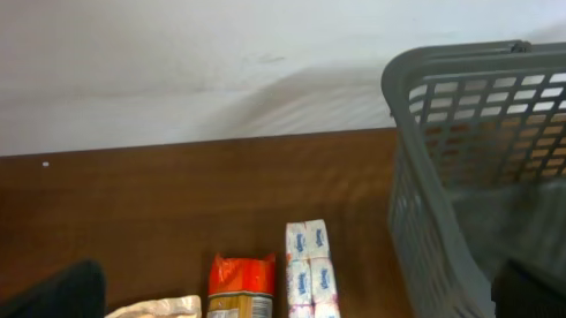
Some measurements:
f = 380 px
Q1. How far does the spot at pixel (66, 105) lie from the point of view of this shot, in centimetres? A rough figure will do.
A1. 62 cm.

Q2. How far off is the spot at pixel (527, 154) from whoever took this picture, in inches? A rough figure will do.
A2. 21 in.

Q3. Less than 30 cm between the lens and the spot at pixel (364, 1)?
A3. No.

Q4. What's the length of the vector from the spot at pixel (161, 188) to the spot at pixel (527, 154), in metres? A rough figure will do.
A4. 0.58 m.

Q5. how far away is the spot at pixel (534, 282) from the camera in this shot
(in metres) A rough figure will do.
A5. 0.07 m.

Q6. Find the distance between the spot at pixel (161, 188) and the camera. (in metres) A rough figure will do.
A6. 0.64 m.

